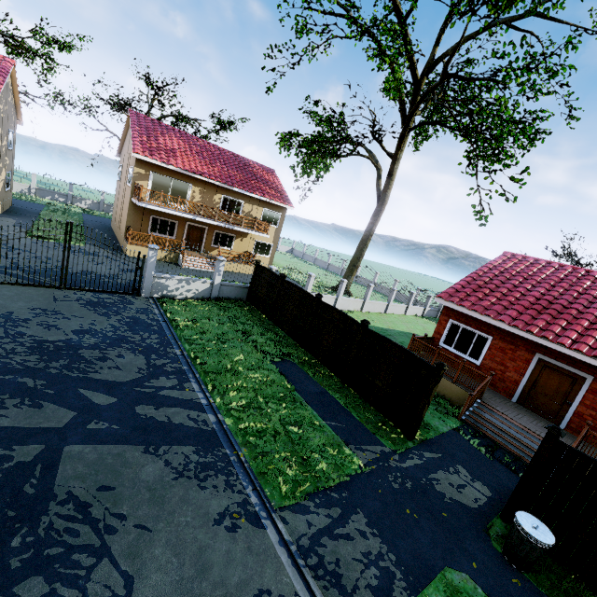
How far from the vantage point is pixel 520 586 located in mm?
5652

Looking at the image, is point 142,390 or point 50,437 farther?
point 142,390

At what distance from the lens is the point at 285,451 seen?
7.17 metres

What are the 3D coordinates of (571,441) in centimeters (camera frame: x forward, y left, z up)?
(1027, -939, -493)

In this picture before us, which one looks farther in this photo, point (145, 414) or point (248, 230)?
point (248, 230)

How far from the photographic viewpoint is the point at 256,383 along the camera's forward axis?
381 inches

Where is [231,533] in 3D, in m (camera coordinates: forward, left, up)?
(5.19, 1.16, -4.08)

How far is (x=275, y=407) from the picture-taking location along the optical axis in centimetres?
872

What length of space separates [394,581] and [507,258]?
16.8m

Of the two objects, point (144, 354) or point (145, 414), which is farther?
point (144, 354)

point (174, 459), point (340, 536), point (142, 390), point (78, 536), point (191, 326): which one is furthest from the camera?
point (191, 326)

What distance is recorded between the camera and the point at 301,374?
11.3 meters

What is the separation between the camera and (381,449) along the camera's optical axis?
8.34 m

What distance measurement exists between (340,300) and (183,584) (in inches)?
759

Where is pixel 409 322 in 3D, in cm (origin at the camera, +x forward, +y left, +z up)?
(2566, -958, -204)

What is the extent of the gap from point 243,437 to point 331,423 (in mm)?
2711

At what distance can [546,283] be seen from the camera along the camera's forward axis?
1396cm

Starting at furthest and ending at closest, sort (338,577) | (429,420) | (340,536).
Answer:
(429,420) → (340,536) → (338,577)

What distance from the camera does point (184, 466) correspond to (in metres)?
6.16

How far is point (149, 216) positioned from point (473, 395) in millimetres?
23103

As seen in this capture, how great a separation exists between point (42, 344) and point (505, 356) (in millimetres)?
16735

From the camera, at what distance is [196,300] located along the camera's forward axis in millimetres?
15492

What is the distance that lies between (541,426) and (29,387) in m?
15.7
